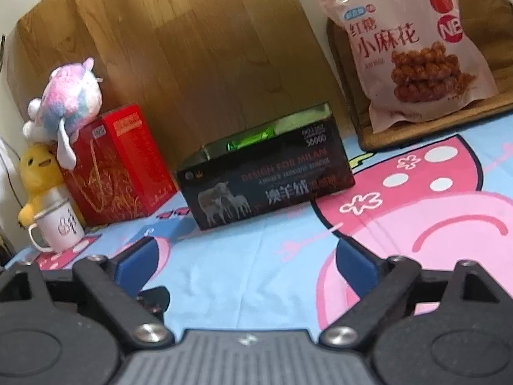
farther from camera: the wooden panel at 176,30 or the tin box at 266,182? the wooden panel
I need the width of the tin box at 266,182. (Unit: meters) 0.199 m
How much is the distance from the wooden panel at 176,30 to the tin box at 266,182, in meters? 0.362 m
